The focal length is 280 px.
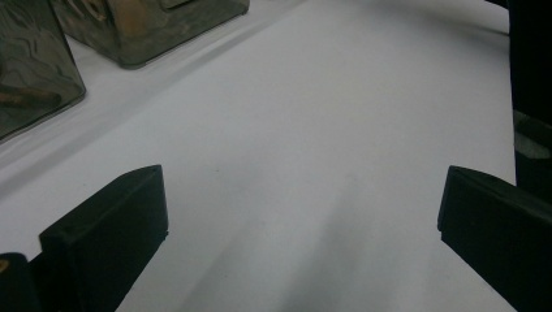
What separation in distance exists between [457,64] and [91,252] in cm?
34.9

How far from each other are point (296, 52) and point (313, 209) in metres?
0.159

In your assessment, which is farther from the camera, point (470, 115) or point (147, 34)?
point (470, 115)

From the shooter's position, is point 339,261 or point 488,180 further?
point 339,261

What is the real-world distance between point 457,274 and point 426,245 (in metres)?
0.019

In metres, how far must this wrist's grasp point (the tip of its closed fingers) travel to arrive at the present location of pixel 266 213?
0.042

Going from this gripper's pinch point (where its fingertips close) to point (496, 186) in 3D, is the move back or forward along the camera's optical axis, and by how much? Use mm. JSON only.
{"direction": "back", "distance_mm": 45}

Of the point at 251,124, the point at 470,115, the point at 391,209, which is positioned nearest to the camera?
the point at 391,209

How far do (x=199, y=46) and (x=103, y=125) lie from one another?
0.353ft

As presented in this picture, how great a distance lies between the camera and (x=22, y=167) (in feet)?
0.452

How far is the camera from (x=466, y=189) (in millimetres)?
71

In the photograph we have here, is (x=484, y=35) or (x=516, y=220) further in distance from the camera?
(x=484, y=35)

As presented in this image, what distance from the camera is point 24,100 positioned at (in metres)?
0.142

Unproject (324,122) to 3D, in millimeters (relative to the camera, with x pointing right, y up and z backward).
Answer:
(35, 23, -197)

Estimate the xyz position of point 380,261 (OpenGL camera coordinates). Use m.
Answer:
(0.052, -0.053, -0.138)

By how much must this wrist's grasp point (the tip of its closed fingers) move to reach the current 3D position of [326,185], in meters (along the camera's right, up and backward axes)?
(0.019, -0.011, -0.050)

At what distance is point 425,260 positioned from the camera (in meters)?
0.142

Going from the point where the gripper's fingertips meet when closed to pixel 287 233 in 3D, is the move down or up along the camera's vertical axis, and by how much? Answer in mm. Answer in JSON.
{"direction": "down", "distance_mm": 32}

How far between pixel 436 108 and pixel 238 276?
0.684ft

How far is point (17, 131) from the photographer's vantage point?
14.8cm

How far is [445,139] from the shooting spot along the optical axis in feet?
0.685

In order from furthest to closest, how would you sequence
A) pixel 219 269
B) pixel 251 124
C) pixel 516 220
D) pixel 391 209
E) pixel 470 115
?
pixel 470 115
pixel 251 124
pixel 391 209
pixel 219 269
pixel 516 220

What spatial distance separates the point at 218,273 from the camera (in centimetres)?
12.2

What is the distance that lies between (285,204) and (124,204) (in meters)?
0.094

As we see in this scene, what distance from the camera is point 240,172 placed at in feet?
0.519

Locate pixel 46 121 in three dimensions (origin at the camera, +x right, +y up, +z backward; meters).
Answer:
(-0.129, 0.019, -0.158)

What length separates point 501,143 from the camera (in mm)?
217
